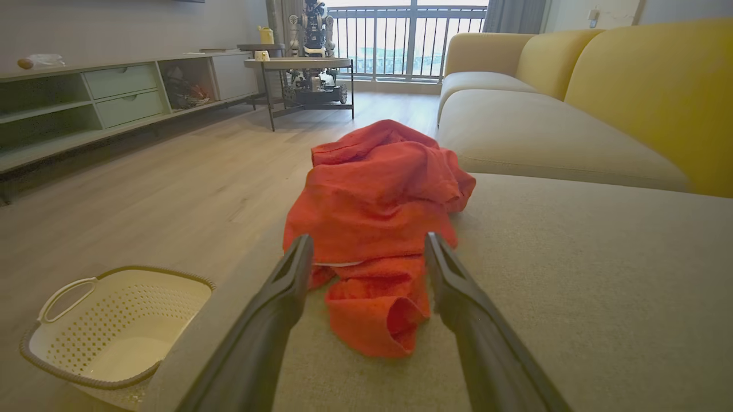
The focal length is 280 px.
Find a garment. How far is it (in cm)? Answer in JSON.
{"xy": [377, 217], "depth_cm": 24.0}
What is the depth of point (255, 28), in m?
2.981
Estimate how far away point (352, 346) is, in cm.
20.8
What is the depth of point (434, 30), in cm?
341.1
